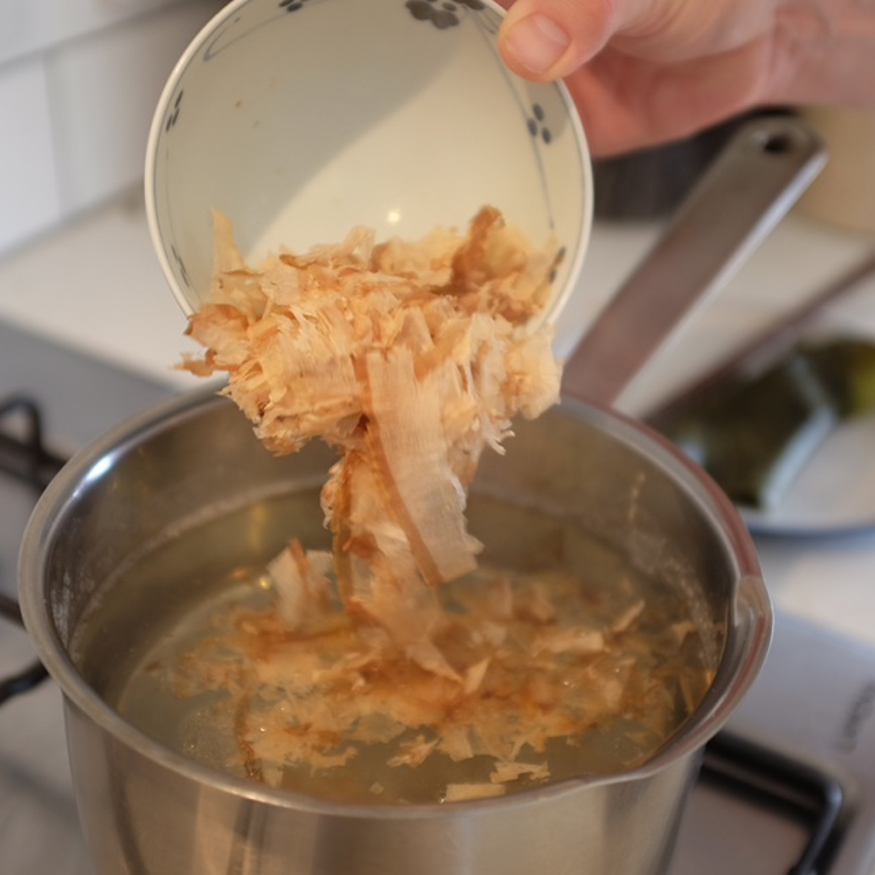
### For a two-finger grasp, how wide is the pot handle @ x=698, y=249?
I'd estimate 1 in.

